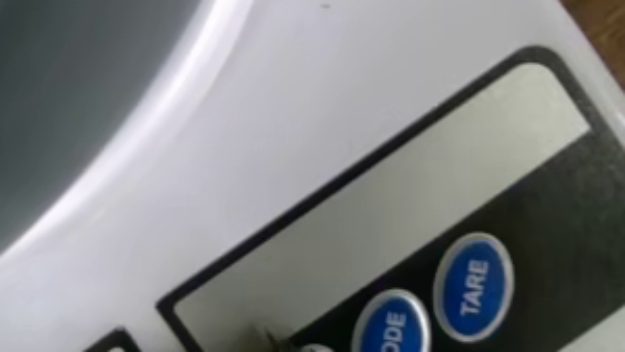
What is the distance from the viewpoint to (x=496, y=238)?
0.098 meters

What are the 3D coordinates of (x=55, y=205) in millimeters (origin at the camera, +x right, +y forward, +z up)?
(-38, 100, -4)

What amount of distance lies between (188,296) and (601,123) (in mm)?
65

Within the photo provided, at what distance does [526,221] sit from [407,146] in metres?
0.020

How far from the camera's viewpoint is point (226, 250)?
9.9cm

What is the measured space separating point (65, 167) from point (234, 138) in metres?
0.026

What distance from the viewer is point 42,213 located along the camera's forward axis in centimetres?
10.1

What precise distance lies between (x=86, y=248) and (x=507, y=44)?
0.068m

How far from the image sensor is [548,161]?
0.321 feet

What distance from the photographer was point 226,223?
0.325ft

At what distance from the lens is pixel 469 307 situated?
99mm

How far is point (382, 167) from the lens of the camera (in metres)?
0.098

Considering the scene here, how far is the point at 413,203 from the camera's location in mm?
98

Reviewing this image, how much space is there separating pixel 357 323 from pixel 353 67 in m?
0.037

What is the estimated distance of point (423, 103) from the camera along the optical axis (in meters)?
0.098

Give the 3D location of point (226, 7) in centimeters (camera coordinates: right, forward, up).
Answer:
(-1.3, 9.9, 2.5)

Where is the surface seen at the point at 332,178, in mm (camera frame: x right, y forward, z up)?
(3, 98, 0)

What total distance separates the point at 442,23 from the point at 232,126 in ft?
0.112
